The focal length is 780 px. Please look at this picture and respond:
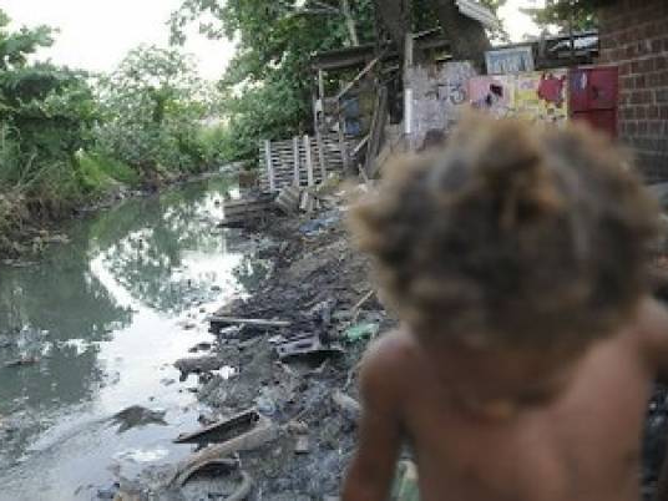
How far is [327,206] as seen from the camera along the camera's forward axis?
1571cm

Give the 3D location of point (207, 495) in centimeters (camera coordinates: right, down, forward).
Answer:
(-89, 173, 552)

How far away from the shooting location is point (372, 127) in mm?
17136

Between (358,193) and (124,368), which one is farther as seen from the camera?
(358,193)

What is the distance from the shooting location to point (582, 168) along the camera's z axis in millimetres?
989

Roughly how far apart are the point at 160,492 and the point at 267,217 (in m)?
11.7

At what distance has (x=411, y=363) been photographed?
1.24 metres

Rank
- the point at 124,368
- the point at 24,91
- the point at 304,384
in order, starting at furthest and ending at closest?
the point at 24,91
the point at 124,368
the point at 304,384

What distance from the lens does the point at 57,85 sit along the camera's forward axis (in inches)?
807

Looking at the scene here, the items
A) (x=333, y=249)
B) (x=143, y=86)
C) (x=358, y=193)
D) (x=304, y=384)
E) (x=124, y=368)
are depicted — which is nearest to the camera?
(x=304, y=384)

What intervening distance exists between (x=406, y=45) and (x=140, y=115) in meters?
20.6

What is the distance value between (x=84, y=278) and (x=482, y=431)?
14.5 meters

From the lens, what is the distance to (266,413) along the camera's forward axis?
21.6 ft

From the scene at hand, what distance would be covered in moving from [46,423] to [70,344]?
2.74m

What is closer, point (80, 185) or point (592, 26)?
point (592, 26)

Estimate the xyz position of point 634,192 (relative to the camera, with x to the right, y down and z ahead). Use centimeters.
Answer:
(39, -8, 102)

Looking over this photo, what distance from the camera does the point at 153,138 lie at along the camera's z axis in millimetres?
32173

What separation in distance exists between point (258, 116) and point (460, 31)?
31.7 feet

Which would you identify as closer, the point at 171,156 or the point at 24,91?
the point at 24,91

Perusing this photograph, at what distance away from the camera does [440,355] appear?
41.8 inches

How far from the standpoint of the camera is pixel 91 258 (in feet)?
55.2

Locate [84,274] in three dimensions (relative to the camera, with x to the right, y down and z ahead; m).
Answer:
(-4.84, 0.47, 15.20)

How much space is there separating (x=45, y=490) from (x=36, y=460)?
61cm
